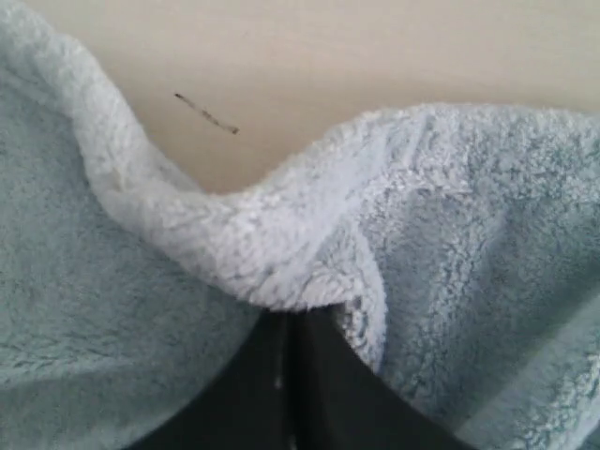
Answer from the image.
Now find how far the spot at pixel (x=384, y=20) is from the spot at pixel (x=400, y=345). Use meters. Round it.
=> 0.08 m
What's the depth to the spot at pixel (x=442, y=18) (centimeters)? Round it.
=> 12 cm
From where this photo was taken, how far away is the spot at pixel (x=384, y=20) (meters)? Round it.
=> 0.12 m
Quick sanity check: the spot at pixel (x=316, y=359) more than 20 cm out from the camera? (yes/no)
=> no
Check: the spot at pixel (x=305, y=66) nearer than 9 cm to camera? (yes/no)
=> no
